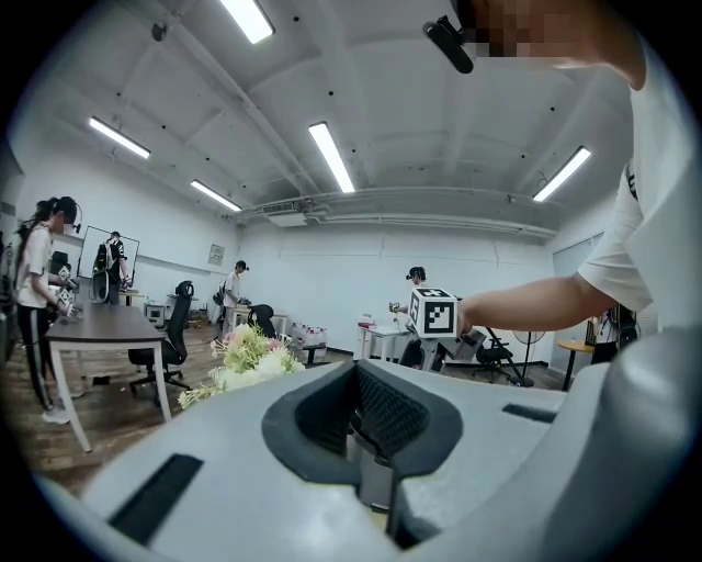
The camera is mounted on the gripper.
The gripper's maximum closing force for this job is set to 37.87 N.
Check if the spot at 256,254 is closer to camera than the walls at 329,281.
Answer: no
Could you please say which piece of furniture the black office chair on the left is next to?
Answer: The black office chair is next to a dark-topped table with pale legs.
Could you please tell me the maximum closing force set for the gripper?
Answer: 37.87 N
What's the camera's distance to the spot at 274,221?
Answer: roughly 3.95 metres
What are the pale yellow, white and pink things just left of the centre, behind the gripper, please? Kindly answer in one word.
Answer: Flowers
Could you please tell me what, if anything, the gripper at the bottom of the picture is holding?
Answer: The gripper does not appear to be holding anything.
What's the z-distance of the spot at 456,157 from the camera?
Answer: roughly 2.44 metres
